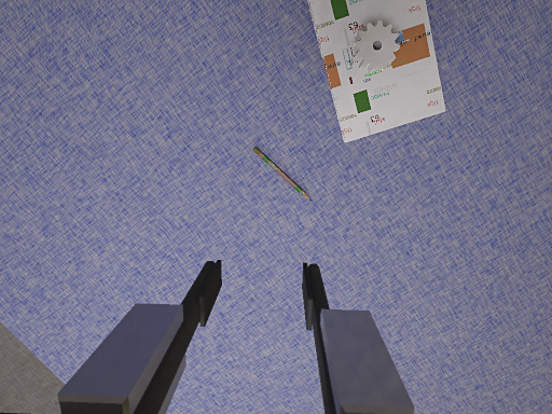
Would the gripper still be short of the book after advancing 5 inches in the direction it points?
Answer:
Yes
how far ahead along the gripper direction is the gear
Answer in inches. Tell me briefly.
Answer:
Still 10.9 inches.
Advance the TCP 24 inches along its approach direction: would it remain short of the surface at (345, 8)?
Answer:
No
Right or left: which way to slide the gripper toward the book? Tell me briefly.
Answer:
Right, I think.
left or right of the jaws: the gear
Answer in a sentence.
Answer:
It's right for the gear.
